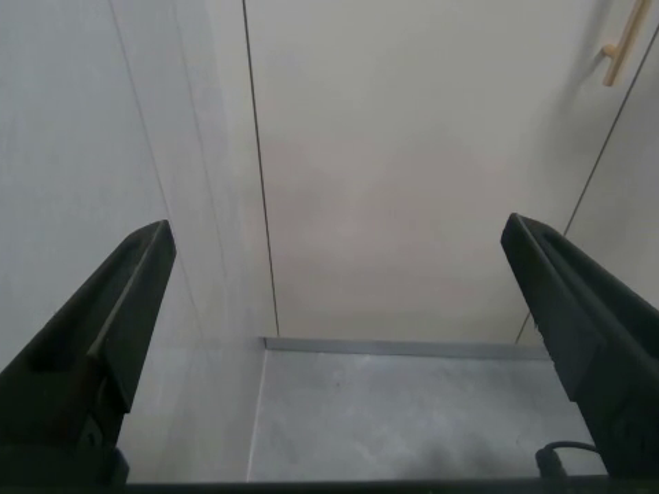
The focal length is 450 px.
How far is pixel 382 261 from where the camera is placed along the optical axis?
0.62 meters

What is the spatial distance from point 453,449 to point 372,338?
0.729ft

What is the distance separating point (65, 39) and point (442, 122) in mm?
380

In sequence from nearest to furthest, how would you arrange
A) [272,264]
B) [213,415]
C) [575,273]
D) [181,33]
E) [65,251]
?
[575,273] → [65,251] → [181,33] → [213,415] → [272,264]

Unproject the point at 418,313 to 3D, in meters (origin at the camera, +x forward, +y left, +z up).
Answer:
(0.692, -0.134, -0.101)

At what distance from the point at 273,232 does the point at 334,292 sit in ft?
0.46

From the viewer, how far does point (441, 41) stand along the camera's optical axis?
0.43m

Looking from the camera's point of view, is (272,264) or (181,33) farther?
(272,264)

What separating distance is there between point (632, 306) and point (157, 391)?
304mm

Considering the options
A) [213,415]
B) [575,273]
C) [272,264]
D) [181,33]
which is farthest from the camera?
[272,264]

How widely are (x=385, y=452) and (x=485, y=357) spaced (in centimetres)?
25.8

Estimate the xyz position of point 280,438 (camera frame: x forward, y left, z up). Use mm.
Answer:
(721, 80, -312)

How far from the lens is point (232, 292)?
1.737 feet

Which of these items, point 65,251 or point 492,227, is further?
point 492,227

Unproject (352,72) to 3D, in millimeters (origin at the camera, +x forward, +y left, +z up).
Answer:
(447, -22, 174)

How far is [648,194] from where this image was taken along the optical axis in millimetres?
543

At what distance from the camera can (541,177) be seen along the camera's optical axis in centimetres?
53.0

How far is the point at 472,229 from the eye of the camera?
1.898ft

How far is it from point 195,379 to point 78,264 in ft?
0.73

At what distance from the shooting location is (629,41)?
0.43 metres

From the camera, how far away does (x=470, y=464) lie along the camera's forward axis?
27.99 inches

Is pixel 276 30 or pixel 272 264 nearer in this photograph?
pixel 276 30

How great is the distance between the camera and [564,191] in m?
0.54
